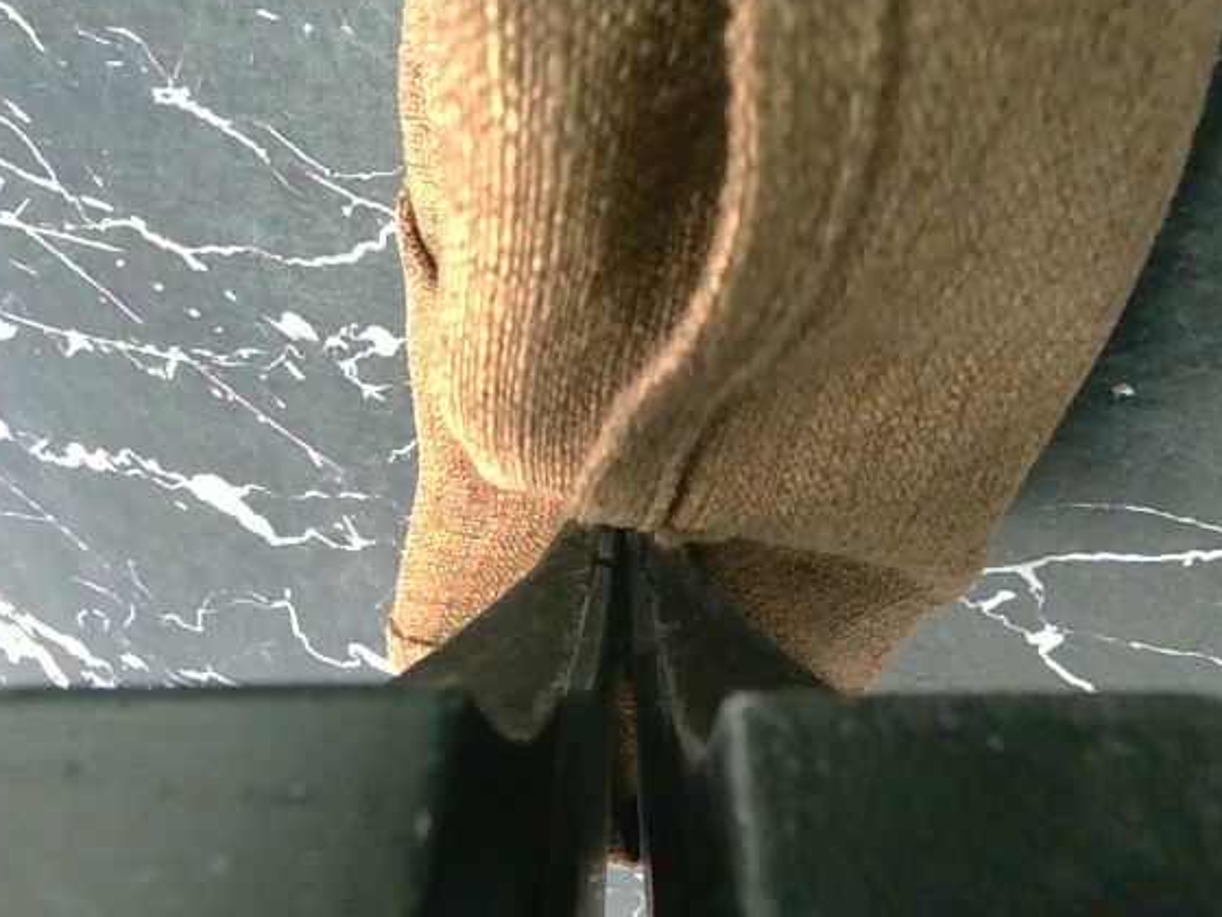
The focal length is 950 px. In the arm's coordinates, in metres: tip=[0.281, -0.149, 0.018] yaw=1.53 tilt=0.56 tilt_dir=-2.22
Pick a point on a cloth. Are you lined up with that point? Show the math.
Cloth: pixel (799, 97)
Spot straight below the gripper: (647, 484)
Gap right in the image ≈ 0.028 m
Gap up in the image ≈ 0.072 m
Image right, in the arm's axes = (cos(yaw), sin(yaw)) = (cos(1.53), sin(1.53)) = (0.041, 0.999)
Image up, in the arm's axes = (-sin(yaw), cos(yaw)) = (-0.999, 0.041)
Move = gap right × image right + gap up × image up = 0.028 × (0.041, 0.999) + 0.072 × (-0.999, 0.041) = (-0.071, 0.031) m
Target = tip + move = (0.281, -0.149) + (-0.071, 0.031) = (0.210, -0.118) m
Length of the move = √((-0.071)² + 0.031²) = 0.077 m
Lined up (within 0.02 m)? 0.077 ≥ 0.02, so no
